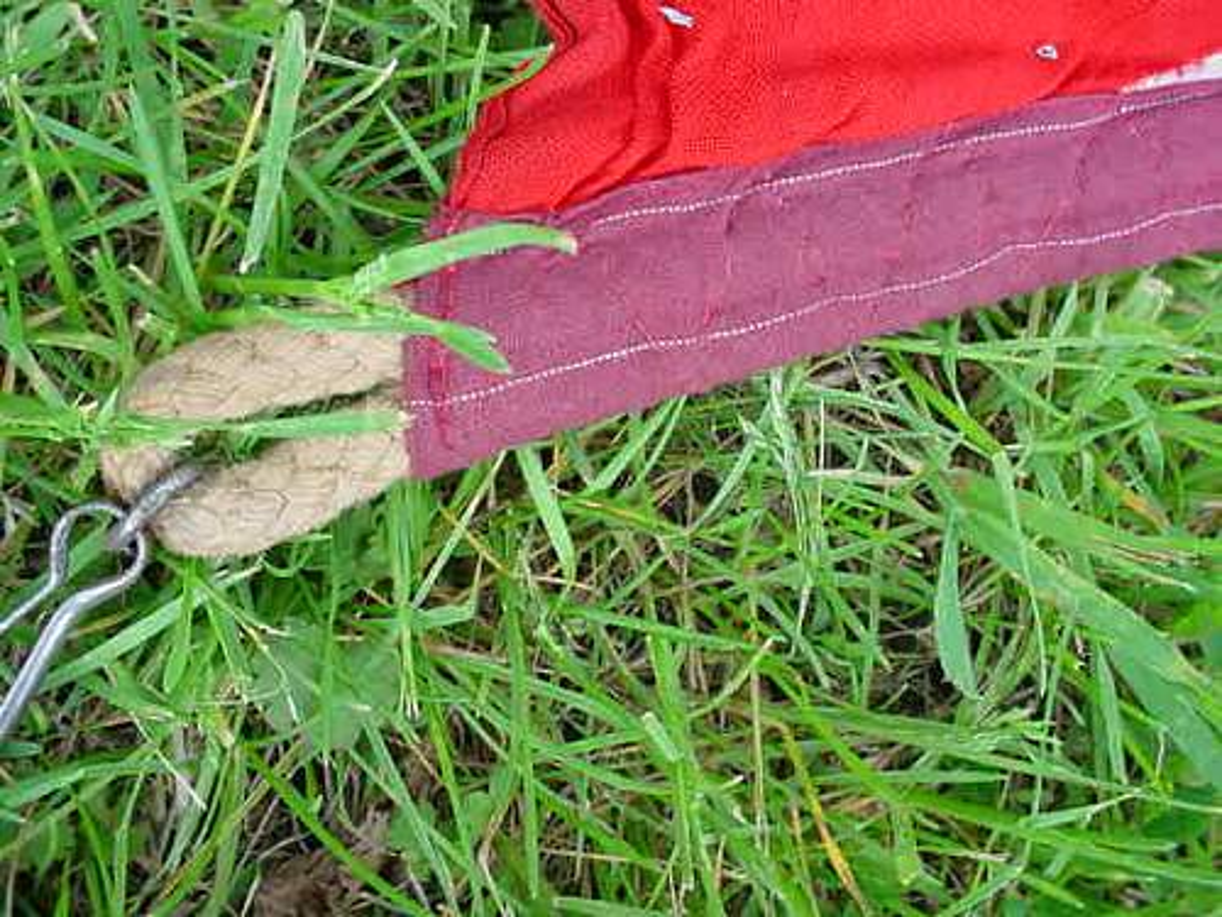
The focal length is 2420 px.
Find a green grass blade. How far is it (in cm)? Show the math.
Location: (277, 135)
Edges: (245, 272), (299, 13)
Size in the image = sqrt((299 - 245)**2 + (272 - 13)**2) = 265 px
Real size ~ 7.0 cm
Distance = focal length * real size / size in the image = 2420 * 7.0 / 265 = 63.9 cm
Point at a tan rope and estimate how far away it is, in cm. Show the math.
Location: (284, 465)
Edges: (120, 497), (399, 375)
Size in the image = sqrt((399 - 120)**2 + (497 - 375)**2) = 305 px
Real size ~ 8.0 cm
Distance = focal length * real size / size in the image = 2420 * 8.0 / 305 = 63.5 cm
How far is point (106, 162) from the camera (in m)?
0.664
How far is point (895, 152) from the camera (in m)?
0.695
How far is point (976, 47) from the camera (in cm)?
68.6
